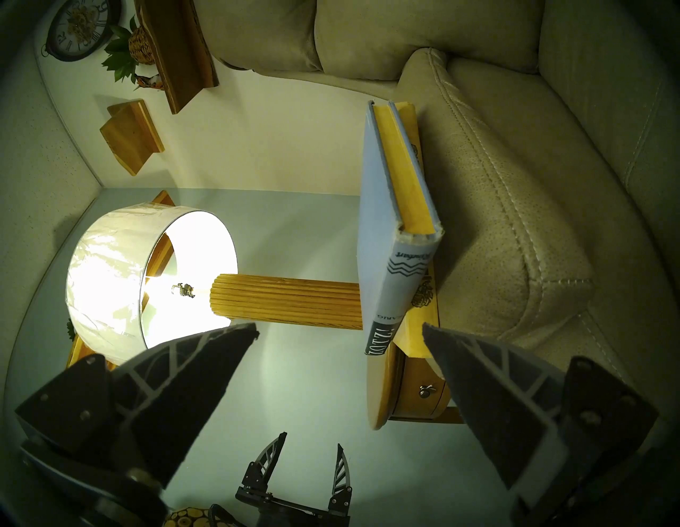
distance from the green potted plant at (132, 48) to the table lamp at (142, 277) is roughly 0.870 m
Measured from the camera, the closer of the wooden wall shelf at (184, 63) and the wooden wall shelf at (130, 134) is the wooden wall shelf at (184, 63).
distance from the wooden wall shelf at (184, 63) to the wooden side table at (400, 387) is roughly 1.227 m
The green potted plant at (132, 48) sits 0.686 m from the camera.
